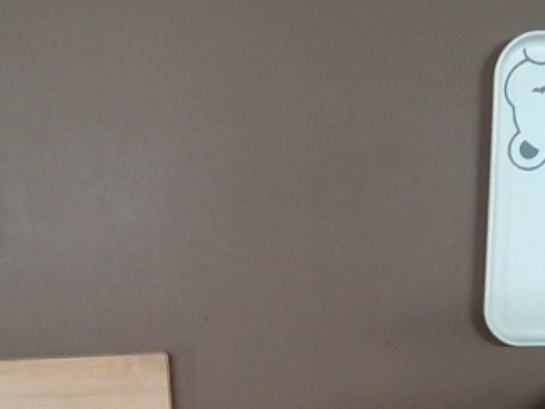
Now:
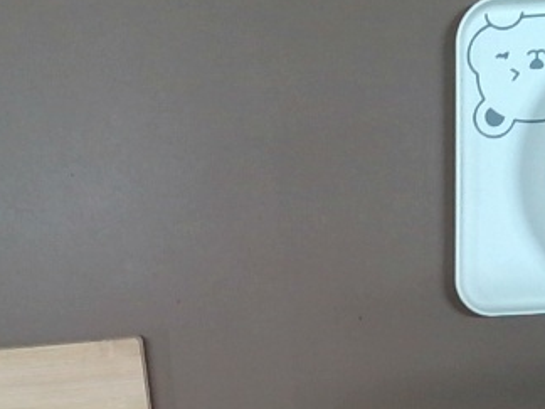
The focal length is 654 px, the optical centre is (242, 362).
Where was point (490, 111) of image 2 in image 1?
[524, 144]
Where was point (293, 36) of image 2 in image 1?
[333, 61]
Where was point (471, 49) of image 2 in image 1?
[509, 82]
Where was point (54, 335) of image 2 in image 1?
[79, 347]
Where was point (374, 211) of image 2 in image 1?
[406, 237]
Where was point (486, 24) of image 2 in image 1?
[525, 58]
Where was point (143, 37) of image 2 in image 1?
[185, 55]
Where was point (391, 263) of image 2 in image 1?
[420, 289]
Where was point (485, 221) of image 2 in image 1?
[515, 251]
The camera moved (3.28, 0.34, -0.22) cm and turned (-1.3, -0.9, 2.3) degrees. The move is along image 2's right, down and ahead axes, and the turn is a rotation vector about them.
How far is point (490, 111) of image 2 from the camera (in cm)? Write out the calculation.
In image 1: (524, 144)
Lens distortion: small
Corrected for the turn = (524, 144) rotated by (1.3, 0.9, -2.3) degrees = (529, 114)
Shift in x = 529 - 490 = 39 px
Pixels from centre = 529 - 242 = 287 px
Depth = (focal length · move right - pixels from centre · move ahead) / shift = (654 · 3.28 - 287 · (-0.22)) / 39 = (2145.12 - (-63.14)) / 39 = 2208.26 / 39 = 56.6 cm
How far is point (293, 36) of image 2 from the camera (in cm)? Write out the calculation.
In image 1: (333, 61)
Lens distortion: small
Corrected for the turn = (333, 61) rotated by (1.3, 0.9, -2.3) degrees = (332, 38)
Shift in x = 332 - 293 = 39 px
Pixels from centre = 332 - 242 = 90 px
Depth = (focal length · move right - pixels from centre · move ahead) / shift = (654 · 3.28 - 90 · (-0.22)) / 39 = (2145.12 - (-19.8)) / 39 = 2164.92 / 39 = 55.5 cm
